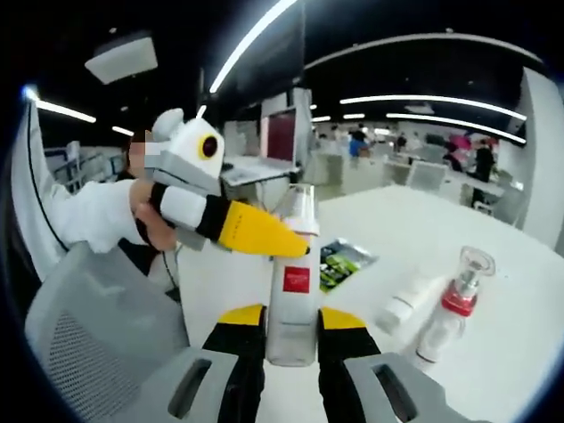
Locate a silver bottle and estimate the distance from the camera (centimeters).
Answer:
[294, 281], 10.5 centimeters

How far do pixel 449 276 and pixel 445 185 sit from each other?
196.9 centimetres

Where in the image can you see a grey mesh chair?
(94, 328)

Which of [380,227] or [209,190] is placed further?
[380,227]

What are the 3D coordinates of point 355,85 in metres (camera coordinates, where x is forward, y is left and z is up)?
(3.488, -1.675, 3.002)

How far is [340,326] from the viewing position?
7.6 centimetres

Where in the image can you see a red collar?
[451,310]

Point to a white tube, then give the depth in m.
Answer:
[399,305], 0.207 m

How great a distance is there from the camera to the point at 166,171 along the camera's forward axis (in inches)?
5.32

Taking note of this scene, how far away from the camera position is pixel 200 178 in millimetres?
172

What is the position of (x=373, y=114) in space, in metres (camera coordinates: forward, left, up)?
(3.822, -2.210, 2.439)

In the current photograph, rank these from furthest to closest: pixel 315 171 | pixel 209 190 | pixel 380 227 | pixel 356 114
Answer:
1. pixel 356 114
2. pixel 315 171
3. pixel 380 227
4. pixel 209 190

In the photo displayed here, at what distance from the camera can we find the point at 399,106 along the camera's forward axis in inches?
129.16

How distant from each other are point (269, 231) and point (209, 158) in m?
0.117

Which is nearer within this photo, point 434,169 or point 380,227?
point 380,227

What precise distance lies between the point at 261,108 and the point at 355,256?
4767 millimetres

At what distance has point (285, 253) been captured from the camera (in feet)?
0.338

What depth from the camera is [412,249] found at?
377 millimetres

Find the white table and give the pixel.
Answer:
[532,265]

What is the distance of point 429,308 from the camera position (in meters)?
0.210

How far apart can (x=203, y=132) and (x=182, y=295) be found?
0.950ft

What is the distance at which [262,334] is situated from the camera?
7.3 cm
